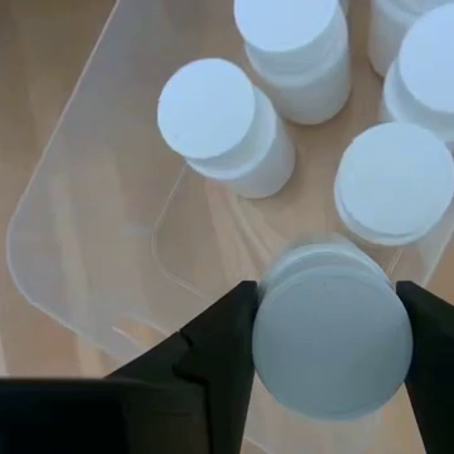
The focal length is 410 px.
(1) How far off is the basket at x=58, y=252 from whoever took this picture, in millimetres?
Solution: Approximately 226 mm
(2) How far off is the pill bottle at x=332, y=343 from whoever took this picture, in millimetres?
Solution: Approximately 87 mm
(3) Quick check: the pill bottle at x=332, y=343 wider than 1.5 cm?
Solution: Yep
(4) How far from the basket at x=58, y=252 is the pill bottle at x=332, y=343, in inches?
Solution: Approximately 7.6 in
